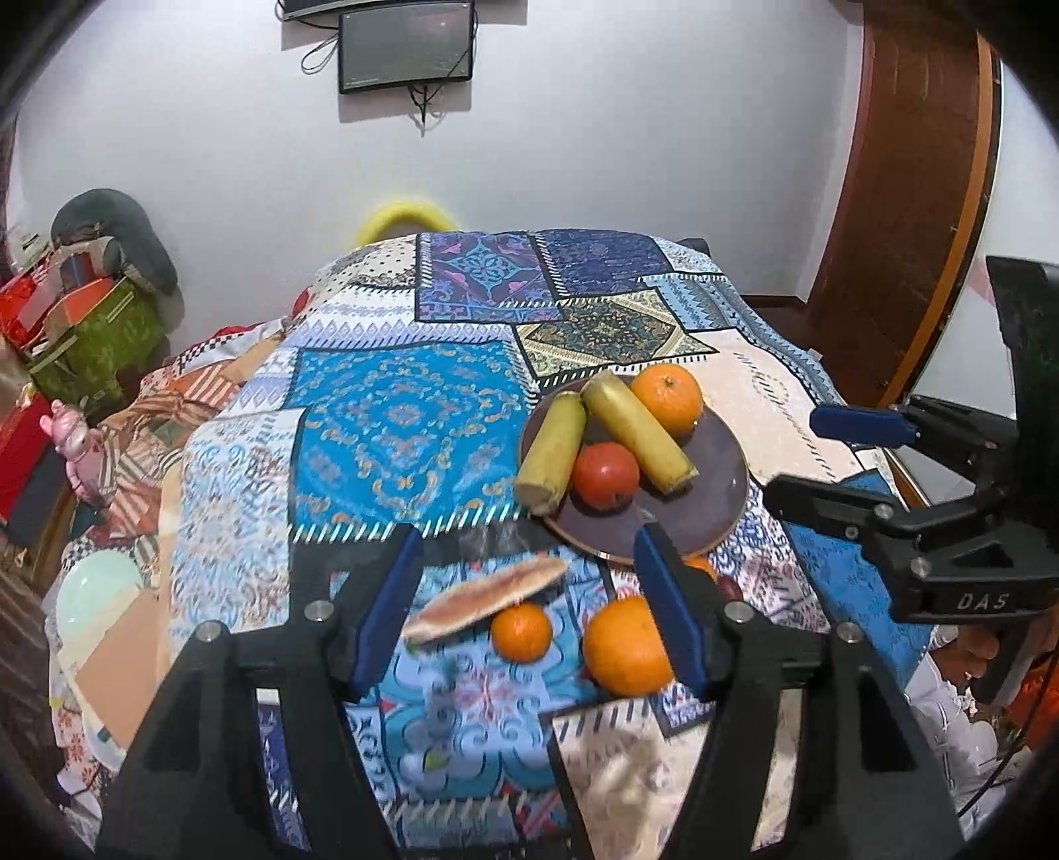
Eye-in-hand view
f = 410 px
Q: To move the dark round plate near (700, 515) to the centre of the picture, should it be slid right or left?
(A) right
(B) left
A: B
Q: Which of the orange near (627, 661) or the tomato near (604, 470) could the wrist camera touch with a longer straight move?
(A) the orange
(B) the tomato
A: B
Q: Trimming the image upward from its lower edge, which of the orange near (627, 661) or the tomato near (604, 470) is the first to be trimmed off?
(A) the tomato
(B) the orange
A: B
